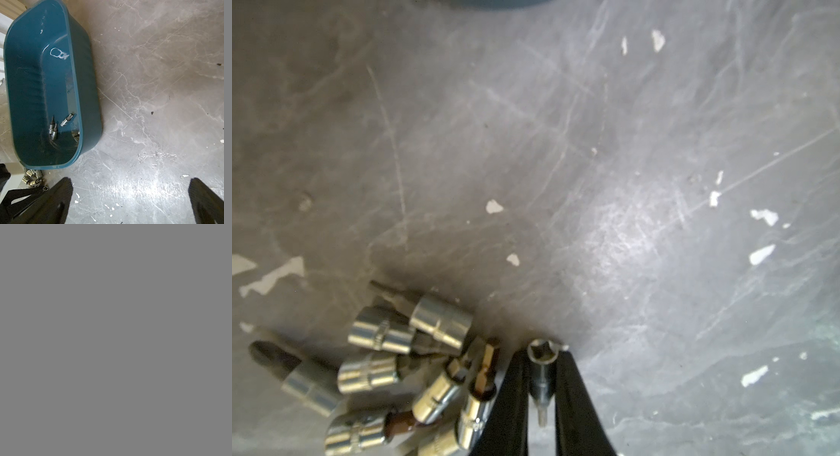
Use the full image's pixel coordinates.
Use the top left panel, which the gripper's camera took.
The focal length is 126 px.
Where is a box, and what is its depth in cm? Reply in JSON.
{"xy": [46, 87], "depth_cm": 28.6}
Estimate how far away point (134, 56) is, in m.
0.21
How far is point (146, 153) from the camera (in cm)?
20.6
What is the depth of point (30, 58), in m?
0.27
